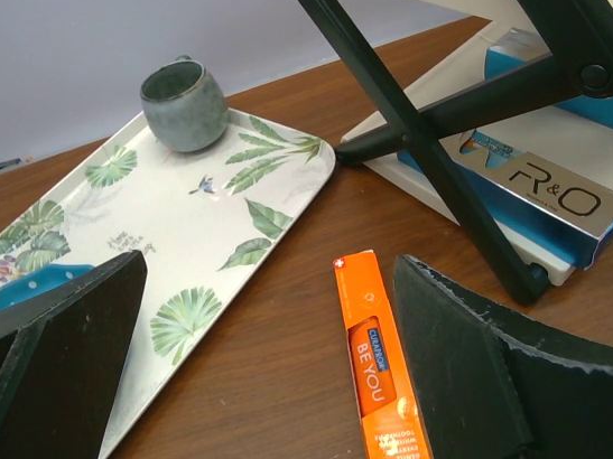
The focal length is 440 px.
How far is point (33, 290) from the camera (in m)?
0.435
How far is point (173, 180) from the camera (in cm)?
51.6
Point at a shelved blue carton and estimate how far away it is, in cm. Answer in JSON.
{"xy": [557, 207], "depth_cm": 31.5}
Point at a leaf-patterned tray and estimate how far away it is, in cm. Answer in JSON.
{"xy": [206, 215], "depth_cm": 46.9}
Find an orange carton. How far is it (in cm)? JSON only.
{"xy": [392, 428], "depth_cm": 28.0}
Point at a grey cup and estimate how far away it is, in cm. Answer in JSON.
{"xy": [184, 100], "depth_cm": 47.6}
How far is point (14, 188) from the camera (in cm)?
58.7
